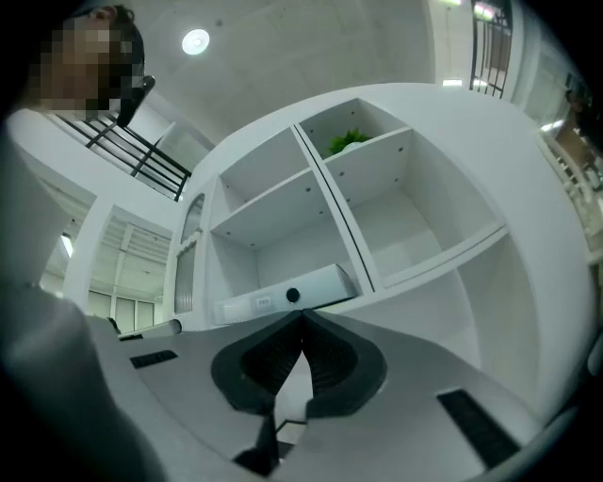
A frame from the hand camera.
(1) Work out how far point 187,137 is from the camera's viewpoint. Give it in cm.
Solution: 223.7 centimetres or so.
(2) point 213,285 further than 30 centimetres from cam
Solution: yes
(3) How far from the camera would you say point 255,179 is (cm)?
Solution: Its depth is about 64.3 centimetres.
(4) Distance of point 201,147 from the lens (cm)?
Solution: Point 201,147 sits about 258.2 centimetres away.
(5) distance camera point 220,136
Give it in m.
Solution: Close to 2.581 metres.
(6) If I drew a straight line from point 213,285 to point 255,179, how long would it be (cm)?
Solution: 51.4 centimetres or so.
